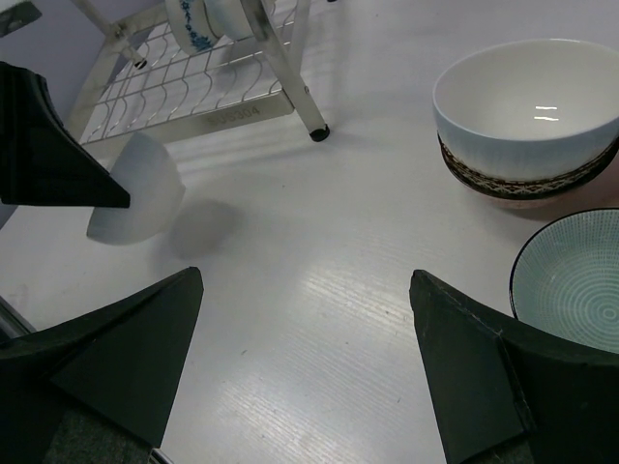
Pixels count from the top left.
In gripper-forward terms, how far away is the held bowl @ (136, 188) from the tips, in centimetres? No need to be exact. 16 cm
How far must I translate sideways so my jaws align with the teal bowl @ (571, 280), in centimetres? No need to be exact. 17 cm right
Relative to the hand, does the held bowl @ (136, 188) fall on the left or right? left
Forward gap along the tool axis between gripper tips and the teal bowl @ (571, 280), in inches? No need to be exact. 2 in
